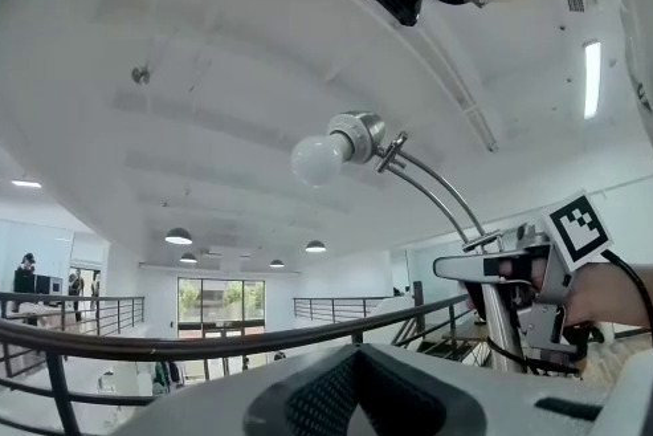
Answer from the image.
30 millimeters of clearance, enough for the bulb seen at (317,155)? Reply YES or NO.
NO

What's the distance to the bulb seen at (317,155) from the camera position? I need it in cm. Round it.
18

